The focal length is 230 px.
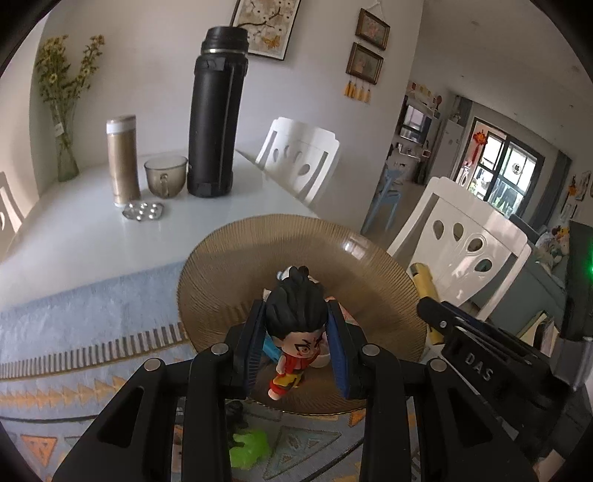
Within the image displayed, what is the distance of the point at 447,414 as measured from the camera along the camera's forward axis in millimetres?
40

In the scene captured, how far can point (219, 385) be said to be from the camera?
62mm

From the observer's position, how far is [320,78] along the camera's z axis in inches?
33.47

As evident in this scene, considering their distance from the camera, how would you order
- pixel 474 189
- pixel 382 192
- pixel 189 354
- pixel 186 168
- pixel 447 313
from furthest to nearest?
pixel 474 189
pixel 382 192
pixel 186 168
pixel 189 354
pixel 447 313

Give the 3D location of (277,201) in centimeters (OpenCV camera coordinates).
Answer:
(-4.0, -10.8, 52.9)

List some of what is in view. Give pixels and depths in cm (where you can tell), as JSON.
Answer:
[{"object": "woven cloth mat", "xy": [74, 333]}, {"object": "woven basket", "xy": [222, 267], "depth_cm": 26.3}, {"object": "white desk", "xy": [74, 222]}, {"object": "green toy", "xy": [248, 448]}, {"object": "tall black flask", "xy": [215, 122], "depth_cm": 37.3}]

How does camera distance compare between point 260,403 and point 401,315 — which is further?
point 401,315

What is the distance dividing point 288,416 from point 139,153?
0.89 meters

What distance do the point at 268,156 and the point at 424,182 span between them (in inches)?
174.61

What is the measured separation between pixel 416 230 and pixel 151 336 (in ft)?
2.23

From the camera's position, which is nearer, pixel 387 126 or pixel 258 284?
pixel 258 284

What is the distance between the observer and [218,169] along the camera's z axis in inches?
17.20

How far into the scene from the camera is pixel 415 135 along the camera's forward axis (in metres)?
3.61

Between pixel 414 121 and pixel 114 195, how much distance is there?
466.3cm

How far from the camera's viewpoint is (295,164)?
71.2 centimetres

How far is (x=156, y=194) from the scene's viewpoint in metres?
0.43

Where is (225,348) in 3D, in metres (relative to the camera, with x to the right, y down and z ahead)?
(-0.026, 0.038, 0.078)

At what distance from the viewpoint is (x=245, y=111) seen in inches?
31.37
